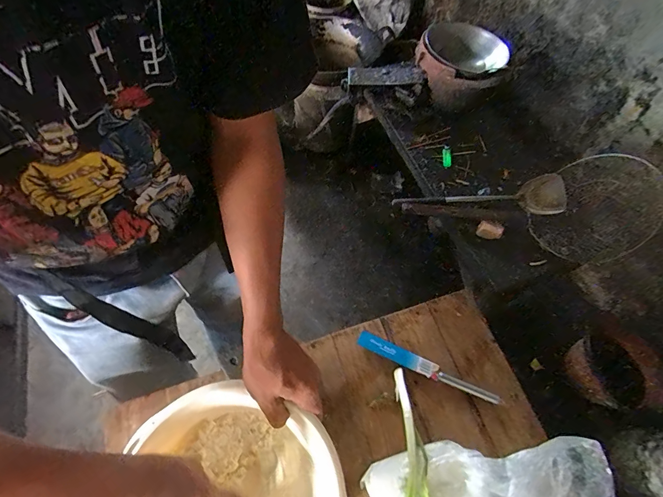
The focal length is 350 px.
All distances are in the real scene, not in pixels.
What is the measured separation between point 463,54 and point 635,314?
3.500ft

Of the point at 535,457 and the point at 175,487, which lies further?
the point at 535,457

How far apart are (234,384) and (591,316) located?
129.9 centimetres

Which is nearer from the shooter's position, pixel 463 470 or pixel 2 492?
pixel 2 492

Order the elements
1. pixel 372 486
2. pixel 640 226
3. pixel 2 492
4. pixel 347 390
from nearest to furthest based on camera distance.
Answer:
pixel 2 492
pixel 372 486
pixel 347 390
pixel 640 226

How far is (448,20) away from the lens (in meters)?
1.49

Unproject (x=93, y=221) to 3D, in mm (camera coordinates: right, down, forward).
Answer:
(-195, -22, 288)

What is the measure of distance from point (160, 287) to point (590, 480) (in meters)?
0.57

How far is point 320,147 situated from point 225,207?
121.1 cm

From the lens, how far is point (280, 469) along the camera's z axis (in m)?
0.44

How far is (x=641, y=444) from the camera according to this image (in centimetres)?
104.7

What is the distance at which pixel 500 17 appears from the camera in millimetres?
1524

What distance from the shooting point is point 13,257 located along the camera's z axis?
29.3 centimetres

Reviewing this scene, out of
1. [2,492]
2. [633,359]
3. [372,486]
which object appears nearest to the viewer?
[2,492]

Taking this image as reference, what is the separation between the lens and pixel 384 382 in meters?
0.54

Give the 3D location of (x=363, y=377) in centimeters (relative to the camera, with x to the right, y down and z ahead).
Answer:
(5.0, 19.9, 54.2)

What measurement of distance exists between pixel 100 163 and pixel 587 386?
1.54 meters

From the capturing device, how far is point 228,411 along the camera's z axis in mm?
470

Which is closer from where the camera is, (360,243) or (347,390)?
(347,390)

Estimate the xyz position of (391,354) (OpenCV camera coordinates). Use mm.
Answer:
(95, 167, 551)

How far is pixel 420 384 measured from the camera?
537 millimetres

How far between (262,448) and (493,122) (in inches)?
39.78

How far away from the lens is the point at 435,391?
533mm
